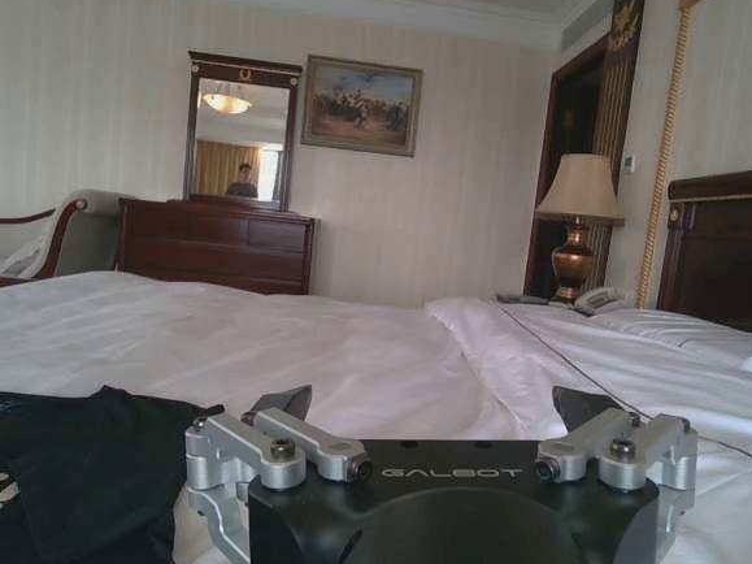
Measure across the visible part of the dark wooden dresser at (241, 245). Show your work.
Real span ≈ 114.7 cm
Opposite edges: (120, 234), (311, 252)
Apparent span = √((311 − 120)² + (252 − 234)²) = 192 px
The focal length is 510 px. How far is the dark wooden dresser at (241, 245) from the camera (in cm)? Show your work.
Depth = focal length × real span ÷ apparent span = 510 × 114.7 ÷ 192 = 304.7 cm
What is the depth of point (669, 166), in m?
2.187
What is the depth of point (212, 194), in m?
3.528
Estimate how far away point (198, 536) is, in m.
0.418
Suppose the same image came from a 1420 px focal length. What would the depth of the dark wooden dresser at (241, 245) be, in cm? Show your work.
Depth = focal length × real span ÷ apparent span = 1420 × 114.7 ÷ 192 = 848.3 cm
